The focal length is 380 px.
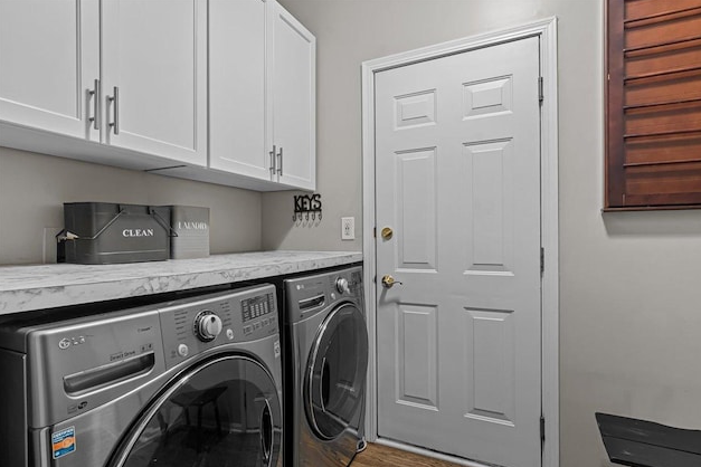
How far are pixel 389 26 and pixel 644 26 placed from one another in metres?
1.15

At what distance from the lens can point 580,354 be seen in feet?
5.40

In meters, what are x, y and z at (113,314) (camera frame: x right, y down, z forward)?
(-0.49, 0.17, 0.79)

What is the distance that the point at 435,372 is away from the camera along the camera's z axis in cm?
194

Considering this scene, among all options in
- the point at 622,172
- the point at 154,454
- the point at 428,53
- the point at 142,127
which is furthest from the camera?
the point at 428,53

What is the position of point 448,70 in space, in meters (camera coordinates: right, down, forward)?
(0.49, -0.81, 1.90)

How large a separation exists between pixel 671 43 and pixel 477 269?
1.18 m

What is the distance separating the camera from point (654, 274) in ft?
4.97

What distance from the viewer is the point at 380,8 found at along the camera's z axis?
2.09 metres

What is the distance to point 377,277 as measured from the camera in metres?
2.09

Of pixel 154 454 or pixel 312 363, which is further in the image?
pixel 312 363

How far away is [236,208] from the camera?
2259 millimetres

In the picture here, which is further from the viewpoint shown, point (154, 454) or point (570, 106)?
point (570, 106)

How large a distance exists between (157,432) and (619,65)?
202 cm

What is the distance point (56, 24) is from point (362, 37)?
1.48 metres

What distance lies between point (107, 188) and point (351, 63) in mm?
1404

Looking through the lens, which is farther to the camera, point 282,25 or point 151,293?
point 282,25

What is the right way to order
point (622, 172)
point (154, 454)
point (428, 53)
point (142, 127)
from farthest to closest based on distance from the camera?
point (428, 53) → point (622, 172) → point (142, 127) → point (154, 454)

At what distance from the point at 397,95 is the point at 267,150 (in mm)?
750

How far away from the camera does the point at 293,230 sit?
7.69 ft

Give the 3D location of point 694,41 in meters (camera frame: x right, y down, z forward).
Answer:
(1.31, -0.73, 1.45)

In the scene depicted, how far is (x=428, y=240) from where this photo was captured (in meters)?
1.95

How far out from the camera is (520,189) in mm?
1749
